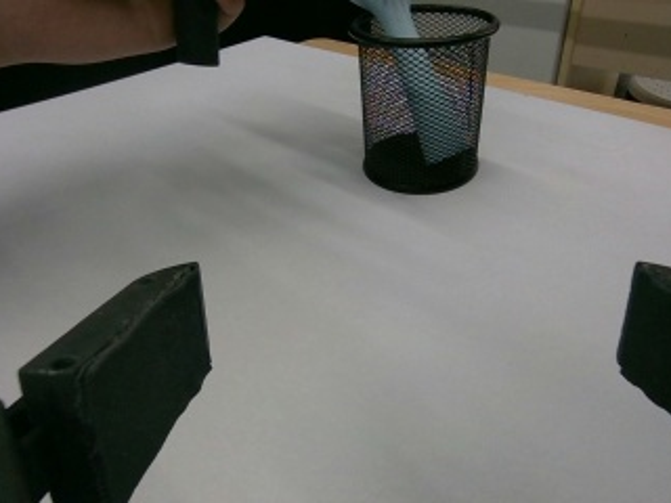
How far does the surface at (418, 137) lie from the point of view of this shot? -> 28.0 centimetres.
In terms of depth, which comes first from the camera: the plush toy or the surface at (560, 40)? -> Not in the image.
